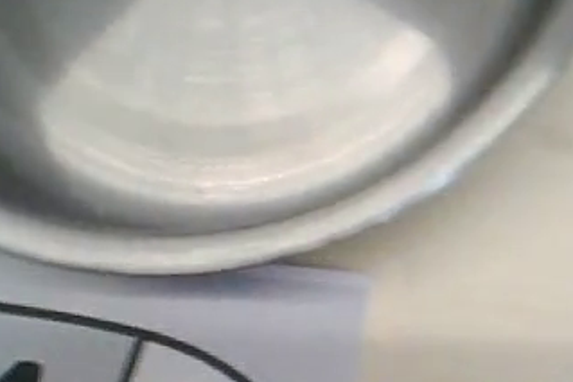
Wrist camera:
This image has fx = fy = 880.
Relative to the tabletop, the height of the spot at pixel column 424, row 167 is 4.4 cm.
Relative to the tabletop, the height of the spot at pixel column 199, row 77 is 0.0 cm.
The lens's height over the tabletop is 21.0 cm.
